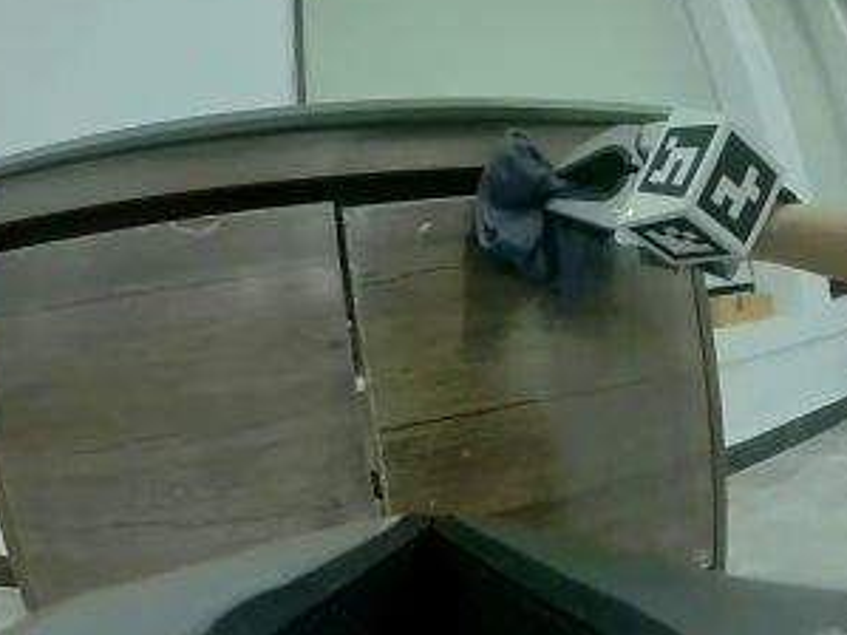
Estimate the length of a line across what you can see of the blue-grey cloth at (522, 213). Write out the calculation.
Real span ≈ 14.5 cm
Opposite edges: (485, 172), (589, 289)
Apparent span = √((589 − 485)² + (289 − 172)²) = 157 px
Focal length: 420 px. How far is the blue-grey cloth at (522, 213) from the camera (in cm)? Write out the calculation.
Distance = focal length × real span / apparent span = 420 × 14.5 / 157 = 38.8 cm
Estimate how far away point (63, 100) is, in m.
0.812
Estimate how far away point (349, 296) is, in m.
0.363
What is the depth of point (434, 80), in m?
1.169
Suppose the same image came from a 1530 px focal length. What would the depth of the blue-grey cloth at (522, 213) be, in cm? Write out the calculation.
Distance = focal length × real span / apparent span = 1530 × 14.5 / 157 = 141.3 cm
